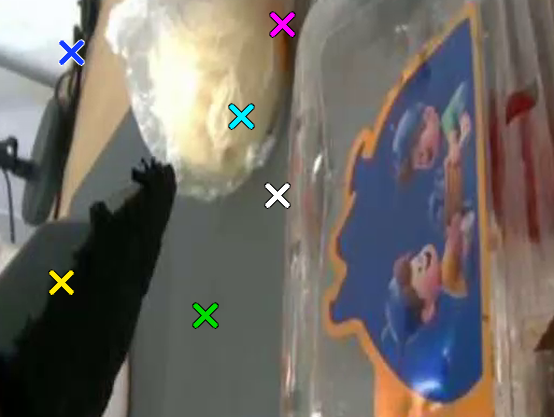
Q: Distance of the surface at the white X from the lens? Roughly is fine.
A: 25 centimeters or so.
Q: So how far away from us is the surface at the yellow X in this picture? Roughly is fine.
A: It's roughly 9 centimeters from the lens.
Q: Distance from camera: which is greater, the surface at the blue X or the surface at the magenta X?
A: The surface at the blue X is more distant.
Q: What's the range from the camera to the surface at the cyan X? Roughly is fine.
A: The camera is 25 centimeters from the surface at the cyan X.
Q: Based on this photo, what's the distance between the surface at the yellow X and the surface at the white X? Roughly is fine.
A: Roughly 17 centimeters.
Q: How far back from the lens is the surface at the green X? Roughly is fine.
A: 29 centimeters or so.
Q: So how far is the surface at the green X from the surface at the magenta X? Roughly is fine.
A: Around 12 centimeters, point to point.
